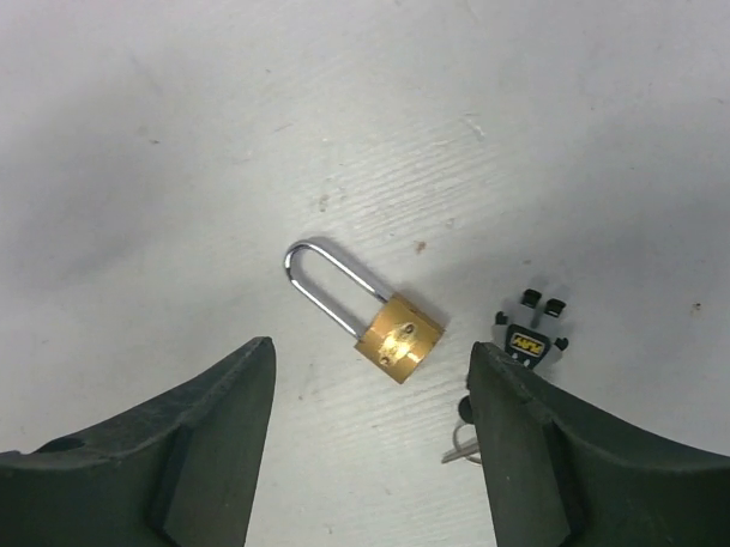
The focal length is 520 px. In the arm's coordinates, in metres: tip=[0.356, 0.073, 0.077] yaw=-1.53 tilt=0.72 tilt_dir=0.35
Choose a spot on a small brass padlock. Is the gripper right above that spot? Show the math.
Small brass padlock: at (397, 341)
Spot straight below the gripper: (415, 300)
Offset right in the picture ~ -0.006 m
Offset up in the picture ~ -0.016 m
Picture right, in the arm's axes = (cos(yaw), sin(yaw)) = (cos(-1.53), sin(-1.53)) = (0.041, -0.999)
Picture up, in the arm's axes = (-sin(yaw), cos(yaw)) = (0.999, 0.041)
Move = offset right * picture right + offset up * picture up = -0.006 * (0.041, -0.999) + (-0.016) * (0.999, 0.041) = (-0.016, 0.005) m
Target = tip + move = (0.356, 0.073) + (-0.016, 0.005) = (0.340, 0.078) m
Length of the move = sqrt((-0.016)**2 + 0.005**2) = 0.017 m
Lined up (within 0.02 m)? 0.017 < 0.02, so yes
